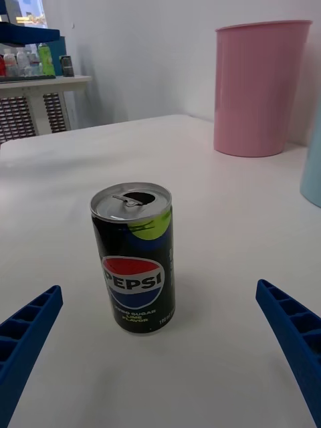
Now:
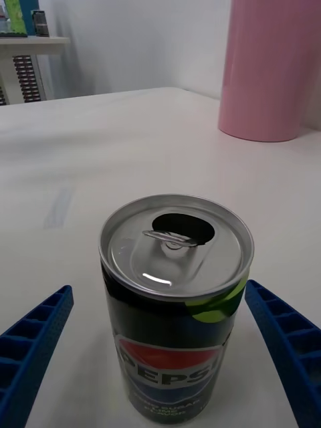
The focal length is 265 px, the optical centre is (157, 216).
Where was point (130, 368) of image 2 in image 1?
[110, 283]
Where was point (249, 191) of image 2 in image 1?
[227, 196]
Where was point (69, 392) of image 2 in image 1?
[78, 317]
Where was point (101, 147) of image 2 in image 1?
[112, 166]
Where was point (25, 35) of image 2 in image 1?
[54, 76]
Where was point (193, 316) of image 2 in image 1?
[133, 233]
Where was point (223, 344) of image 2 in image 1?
[162, 265]
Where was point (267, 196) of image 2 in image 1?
[241, 200]
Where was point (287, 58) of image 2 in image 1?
[262, 89]
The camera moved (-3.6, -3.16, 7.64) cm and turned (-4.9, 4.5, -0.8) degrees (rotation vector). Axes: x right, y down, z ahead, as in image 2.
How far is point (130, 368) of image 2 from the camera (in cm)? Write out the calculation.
Same point in image 1: (110, 283)
Lens distortion: small
Without the rotation = (110, 283) rotated by (4.9, -4.5, 0.8) degrees = (88, 259)
Disparity in y = 259 - 368 = -109 px
Pixels from centre = 259 - 216 = 43 px
Depth = (focal length · move down - pixels from centre · move ahead) / disparity = (265 · (-3.16) - 43 · 7.64) / (-109) = (-837.4 - 328.52) / (-109) = -1165.92 / (-109) = 10.7 cm
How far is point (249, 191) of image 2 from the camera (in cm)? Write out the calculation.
Same point in image 1: (227, 196)
Lens distortion: small
Without the rotation = (227, 196) rotated by (4.9, -4.5, 0.8) degrees = (206, 174)
Disparity in x = 206 - 249 = -43 px
Pixels from centre = 206 - 157 = 49 px
Depth = (focal length · move right - pixels from centre · move ahead) / disparity = (265 · (-3.6) - 49 · 7.64) / (-43) = (-954 - 374.36) / (-43) = -1328.36 / (-43) = 30.9 cm
